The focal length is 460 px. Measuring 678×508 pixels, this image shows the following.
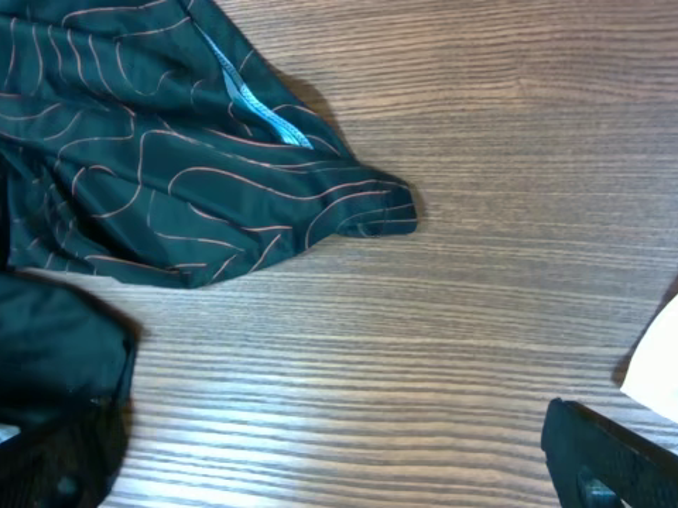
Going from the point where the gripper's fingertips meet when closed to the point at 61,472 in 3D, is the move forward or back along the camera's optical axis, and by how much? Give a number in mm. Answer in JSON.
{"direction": "back", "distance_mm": 19}

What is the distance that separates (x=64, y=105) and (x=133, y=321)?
0.14 metres

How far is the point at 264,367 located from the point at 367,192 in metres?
0.12

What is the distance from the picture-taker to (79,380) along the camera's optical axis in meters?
0.30

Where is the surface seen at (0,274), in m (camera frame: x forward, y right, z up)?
(0.300, -0.225, -0.014)

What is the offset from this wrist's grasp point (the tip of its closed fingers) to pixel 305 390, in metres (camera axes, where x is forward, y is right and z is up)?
(0.170, -0.018, -0.044)

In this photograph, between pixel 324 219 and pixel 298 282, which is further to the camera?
pixel 298 282

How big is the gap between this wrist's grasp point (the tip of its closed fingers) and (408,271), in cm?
15.7

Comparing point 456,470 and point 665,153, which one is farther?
point 456,470

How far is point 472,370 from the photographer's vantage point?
0.798 ft

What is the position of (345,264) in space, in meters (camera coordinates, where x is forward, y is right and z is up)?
(0.252, 0.004, -0.006)

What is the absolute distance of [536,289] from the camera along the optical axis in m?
0.23

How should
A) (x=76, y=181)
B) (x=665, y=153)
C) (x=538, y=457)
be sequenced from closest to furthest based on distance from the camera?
(x=665, y=153) < (x=538, y=457) < (x=76, y=181)

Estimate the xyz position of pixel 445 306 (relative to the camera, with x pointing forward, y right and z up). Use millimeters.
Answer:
(243, 56, -28)

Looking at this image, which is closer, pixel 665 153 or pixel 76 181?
pixel 665 153

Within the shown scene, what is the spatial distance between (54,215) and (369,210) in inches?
8.08

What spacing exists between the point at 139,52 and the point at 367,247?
0.17m

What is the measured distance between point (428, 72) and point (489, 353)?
14.8 cm

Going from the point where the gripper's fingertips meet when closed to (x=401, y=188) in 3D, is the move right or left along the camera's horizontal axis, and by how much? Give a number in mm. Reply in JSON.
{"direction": "right", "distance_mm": 33}

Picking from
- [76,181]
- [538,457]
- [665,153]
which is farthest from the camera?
[76,181]

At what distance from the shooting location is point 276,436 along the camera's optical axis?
272mm

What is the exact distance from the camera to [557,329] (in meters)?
0.23

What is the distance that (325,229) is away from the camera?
0.778 ft

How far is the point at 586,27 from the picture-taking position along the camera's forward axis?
0.22 m

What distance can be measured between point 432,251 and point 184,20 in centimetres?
18.9

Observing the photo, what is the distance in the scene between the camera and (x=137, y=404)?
0.29 m

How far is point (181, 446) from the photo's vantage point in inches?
11.30
